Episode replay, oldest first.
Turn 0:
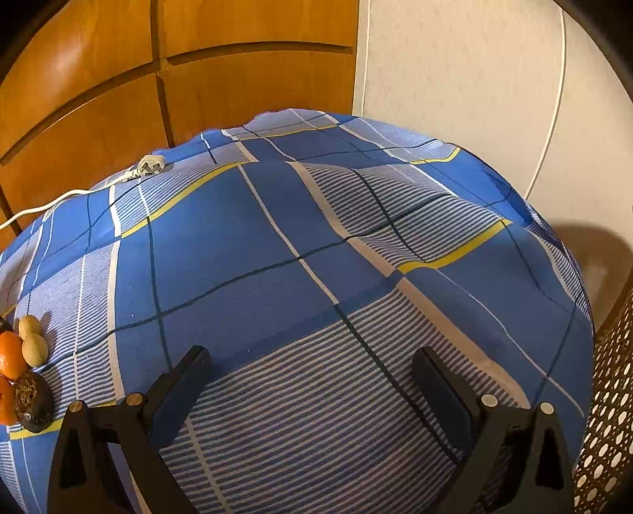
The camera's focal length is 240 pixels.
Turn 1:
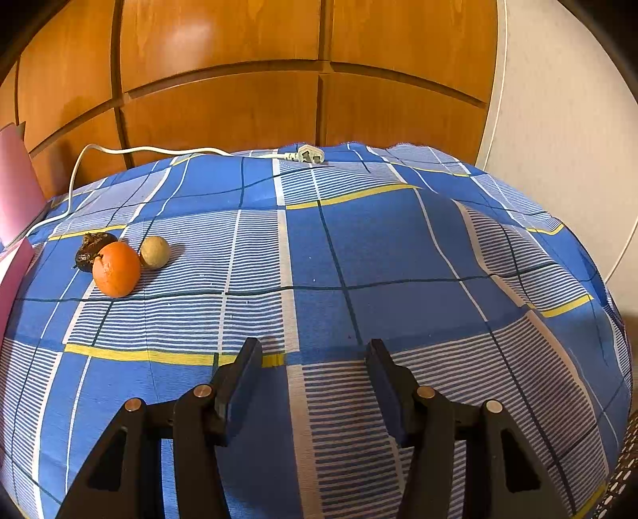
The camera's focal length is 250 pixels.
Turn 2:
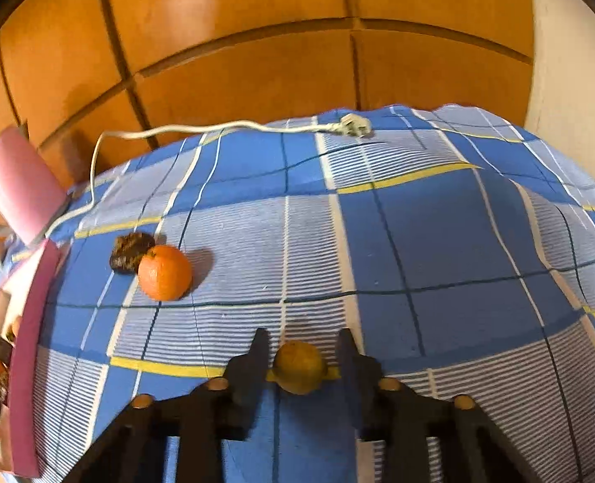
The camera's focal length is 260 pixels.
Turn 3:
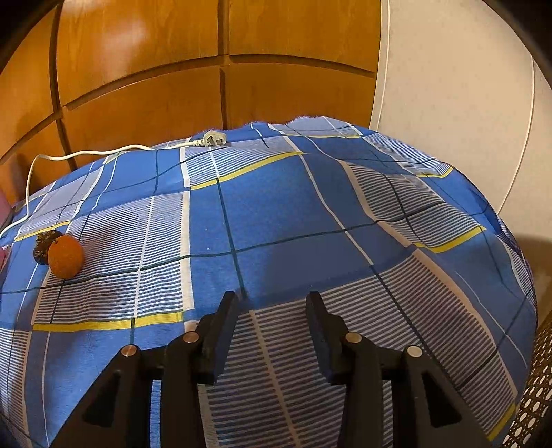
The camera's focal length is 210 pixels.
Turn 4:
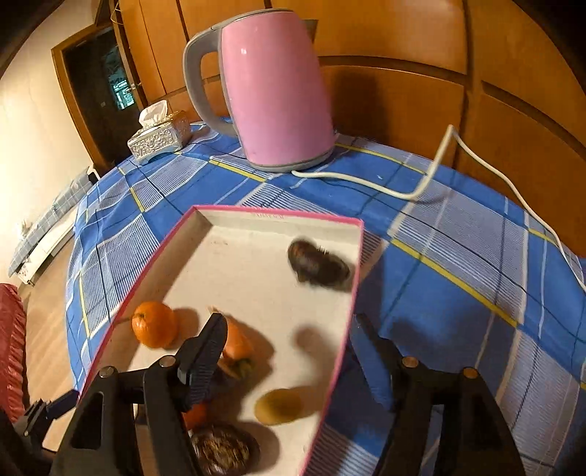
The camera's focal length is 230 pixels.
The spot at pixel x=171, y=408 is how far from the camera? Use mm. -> Roughly 50 millimetres
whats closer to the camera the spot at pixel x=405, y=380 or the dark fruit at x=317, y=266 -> The spot at pixel x=405, y=380
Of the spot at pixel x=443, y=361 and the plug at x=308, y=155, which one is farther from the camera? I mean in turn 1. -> The plug at x=308, y=155
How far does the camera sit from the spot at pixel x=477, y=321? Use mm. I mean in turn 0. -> Roughly 99 millimetres
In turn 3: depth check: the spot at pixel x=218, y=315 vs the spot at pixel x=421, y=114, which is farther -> The spot at pixel x=421, y=114
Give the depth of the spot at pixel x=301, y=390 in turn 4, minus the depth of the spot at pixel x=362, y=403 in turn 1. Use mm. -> 27 millimetres
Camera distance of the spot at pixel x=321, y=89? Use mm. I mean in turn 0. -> Roughly 393 millimetres
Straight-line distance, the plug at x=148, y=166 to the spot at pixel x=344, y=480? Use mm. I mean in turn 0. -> Roughly 344 millimetres
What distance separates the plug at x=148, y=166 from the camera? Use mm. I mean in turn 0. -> Roughly 228 millimetres
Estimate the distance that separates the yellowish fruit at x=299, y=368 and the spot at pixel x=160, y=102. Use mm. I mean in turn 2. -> Roughly 467 millimetres
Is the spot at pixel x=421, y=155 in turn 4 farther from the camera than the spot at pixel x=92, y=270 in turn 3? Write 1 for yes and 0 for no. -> 1
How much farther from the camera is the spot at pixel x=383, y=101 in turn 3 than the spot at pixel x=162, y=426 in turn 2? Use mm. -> 355 millimetres
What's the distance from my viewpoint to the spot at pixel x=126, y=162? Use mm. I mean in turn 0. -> Roughly 288 millimetres
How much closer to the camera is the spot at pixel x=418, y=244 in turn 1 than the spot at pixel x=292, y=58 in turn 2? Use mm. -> 130 millimetres
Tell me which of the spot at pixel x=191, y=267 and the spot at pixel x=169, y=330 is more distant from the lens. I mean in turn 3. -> The spot at pixel x=191, y=267
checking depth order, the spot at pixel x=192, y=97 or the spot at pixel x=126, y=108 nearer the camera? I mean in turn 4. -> The spot at pixel x=192, y=97
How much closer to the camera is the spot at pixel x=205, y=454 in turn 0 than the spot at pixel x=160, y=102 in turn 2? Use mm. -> 282 millimetres
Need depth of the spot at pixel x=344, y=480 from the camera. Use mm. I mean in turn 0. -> Roughly 72 millimetres
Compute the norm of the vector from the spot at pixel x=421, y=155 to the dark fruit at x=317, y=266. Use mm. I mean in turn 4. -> Roughly 307 millimetres
